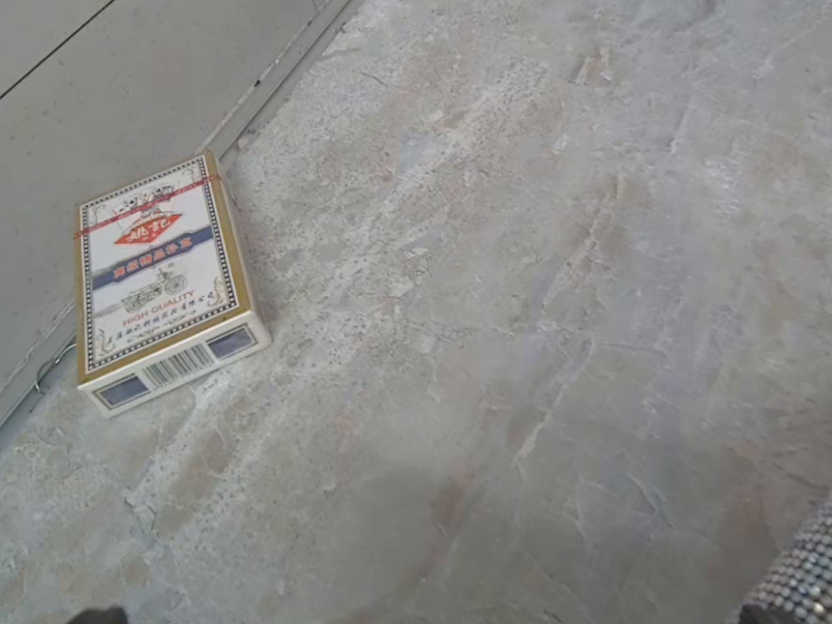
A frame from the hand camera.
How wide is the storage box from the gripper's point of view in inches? 2.2 inches
